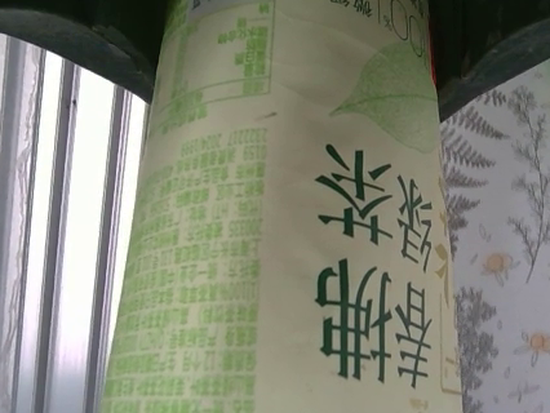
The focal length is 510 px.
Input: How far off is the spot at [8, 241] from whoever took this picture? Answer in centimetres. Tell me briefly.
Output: 30.1 centimeters, roughly.
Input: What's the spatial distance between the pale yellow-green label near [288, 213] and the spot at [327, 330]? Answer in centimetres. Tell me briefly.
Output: 1.5 centimeters
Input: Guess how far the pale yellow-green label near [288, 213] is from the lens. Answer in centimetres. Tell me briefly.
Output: About 6.6 centimeters from the camera.
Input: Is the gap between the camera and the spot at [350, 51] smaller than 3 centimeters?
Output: No
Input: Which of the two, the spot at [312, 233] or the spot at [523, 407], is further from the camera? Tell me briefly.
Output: The spot at [523, 407], I'd say.
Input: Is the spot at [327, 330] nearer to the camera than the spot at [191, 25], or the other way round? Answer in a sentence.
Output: It's the spot at [327, 330].
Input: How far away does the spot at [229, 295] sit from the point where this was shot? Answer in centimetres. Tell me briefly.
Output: 6.3 centimeters or so.
